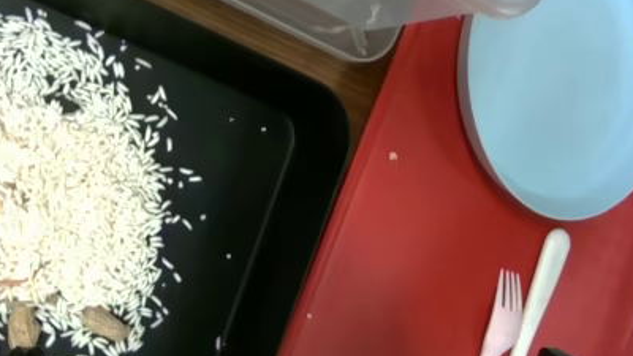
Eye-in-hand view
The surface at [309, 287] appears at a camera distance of 26.9 cm.
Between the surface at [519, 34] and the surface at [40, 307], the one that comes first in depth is the surface at [40, 307].
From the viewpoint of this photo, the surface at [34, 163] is 20.7 cm away.
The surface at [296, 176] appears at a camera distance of 25.1 cm.
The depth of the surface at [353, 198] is 27.8 cm.
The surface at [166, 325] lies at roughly 23.9 cm from the camera.
